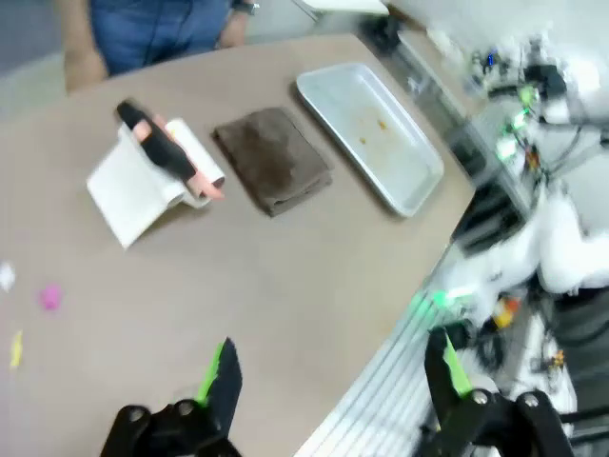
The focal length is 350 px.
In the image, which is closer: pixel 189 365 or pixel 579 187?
pixel 189 365

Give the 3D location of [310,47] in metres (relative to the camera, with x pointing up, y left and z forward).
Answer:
(0.456, -0.015, 0.761)

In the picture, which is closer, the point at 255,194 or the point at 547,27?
the point at 255,194

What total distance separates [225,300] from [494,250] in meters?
0.703

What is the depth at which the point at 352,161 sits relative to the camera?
651mm

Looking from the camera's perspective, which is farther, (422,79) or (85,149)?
(422,79)

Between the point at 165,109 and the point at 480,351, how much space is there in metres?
0.985

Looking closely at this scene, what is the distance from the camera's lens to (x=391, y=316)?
0.565m

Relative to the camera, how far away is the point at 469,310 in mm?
828

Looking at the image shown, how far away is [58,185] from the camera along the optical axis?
0.353 metres

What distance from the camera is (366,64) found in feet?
2.861

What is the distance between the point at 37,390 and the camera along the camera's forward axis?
0.843ft

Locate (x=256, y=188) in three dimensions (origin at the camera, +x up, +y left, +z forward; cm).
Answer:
(6.6, 7.0, 50.1)

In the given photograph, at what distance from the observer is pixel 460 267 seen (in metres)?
0.871

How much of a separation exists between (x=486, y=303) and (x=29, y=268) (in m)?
0.971

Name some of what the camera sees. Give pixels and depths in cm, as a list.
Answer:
- scraps [49, 297]: 30.5 cm
- table [285, 286]: 47.9 cm

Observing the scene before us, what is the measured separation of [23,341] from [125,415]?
1.037ft

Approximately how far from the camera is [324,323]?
1.604 feet
